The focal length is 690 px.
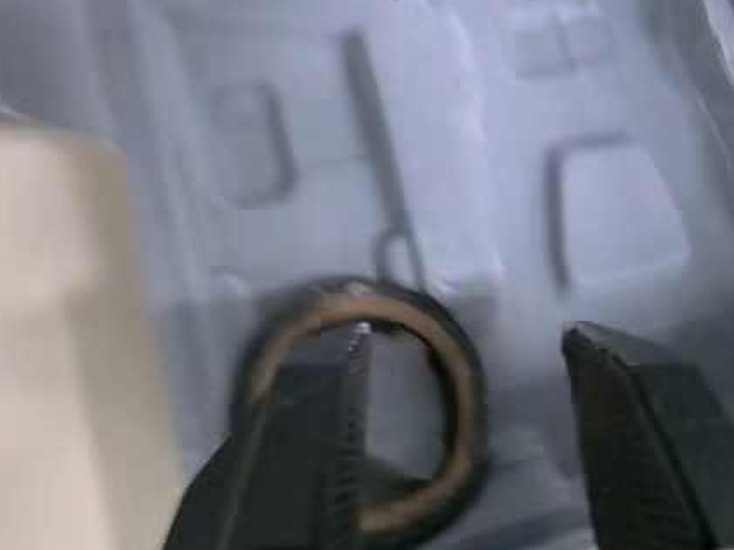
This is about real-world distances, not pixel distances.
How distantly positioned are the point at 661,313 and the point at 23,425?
11.0cm

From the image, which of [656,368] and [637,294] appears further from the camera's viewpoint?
[637,294]

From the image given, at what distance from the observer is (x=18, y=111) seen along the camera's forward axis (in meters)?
0.100

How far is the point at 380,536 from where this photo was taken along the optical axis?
0.101 meters

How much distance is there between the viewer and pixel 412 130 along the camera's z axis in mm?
121

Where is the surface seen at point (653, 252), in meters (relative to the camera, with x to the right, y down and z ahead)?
(0.053, -0.004, 0.122)

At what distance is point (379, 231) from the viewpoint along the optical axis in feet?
0.381

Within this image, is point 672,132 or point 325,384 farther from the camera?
point 672,132

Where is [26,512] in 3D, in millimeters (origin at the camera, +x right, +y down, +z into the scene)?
(-53, 37, 107)

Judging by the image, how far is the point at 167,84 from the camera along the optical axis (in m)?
0.117

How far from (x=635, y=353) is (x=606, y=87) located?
0.069 m

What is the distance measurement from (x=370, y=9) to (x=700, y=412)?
0.300 ft

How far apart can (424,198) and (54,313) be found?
6.4 centimetres

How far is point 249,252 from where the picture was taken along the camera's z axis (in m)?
0.113

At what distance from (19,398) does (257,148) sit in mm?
56

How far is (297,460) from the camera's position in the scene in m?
0.066

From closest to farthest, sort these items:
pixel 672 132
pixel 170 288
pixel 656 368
pixel 656 368 < pixel 170 288 < pixel 672 132

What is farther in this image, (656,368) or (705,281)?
(705,281)

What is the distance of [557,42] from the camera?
0.130m

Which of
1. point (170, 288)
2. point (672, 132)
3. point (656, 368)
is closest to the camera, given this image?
point (656, 368)

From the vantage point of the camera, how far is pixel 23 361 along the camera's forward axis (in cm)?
11.2

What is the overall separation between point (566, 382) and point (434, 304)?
0.027 meters

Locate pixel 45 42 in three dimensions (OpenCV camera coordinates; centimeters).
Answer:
(-4.8, -3.5, 10.4)
